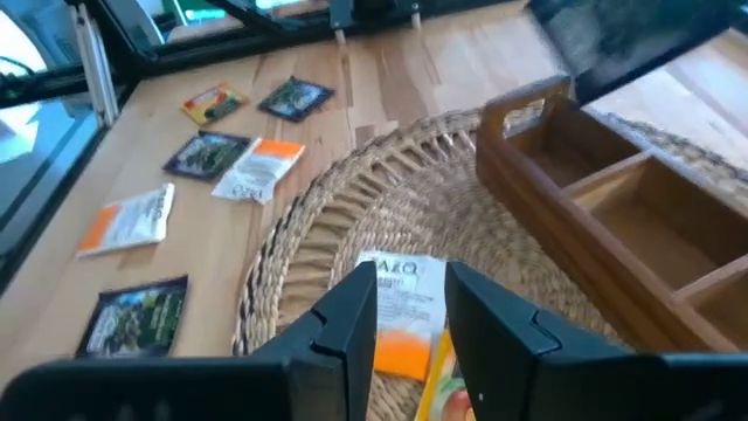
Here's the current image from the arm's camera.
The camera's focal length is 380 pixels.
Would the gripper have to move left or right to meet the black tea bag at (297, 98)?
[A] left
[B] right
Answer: A
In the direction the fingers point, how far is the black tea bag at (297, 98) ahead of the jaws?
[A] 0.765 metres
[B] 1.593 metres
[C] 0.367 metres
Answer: C
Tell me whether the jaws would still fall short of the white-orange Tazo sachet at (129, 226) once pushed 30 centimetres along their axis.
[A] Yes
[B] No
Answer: B
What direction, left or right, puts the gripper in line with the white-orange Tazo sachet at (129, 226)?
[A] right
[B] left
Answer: B
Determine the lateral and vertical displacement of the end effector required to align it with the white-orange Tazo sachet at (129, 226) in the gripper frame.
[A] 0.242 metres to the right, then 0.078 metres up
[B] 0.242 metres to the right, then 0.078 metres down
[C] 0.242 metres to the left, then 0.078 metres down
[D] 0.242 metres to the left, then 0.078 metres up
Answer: C
